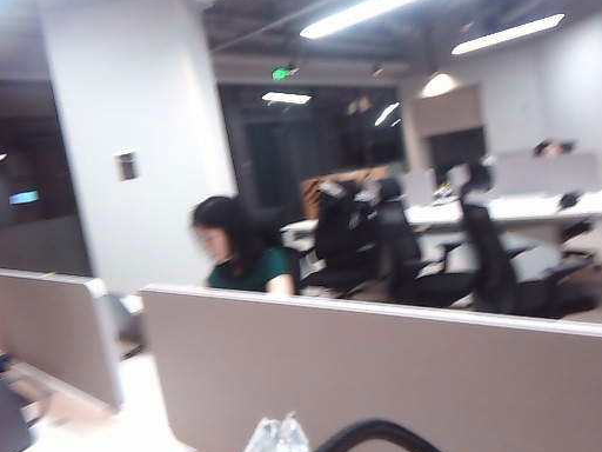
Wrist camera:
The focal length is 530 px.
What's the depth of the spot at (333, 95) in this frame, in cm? approximately 651.6 cm
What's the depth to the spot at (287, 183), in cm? approximately 622.9 cm
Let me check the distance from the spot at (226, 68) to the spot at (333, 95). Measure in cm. approximately 138.1 cm
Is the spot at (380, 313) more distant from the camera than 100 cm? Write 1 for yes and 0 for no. 0
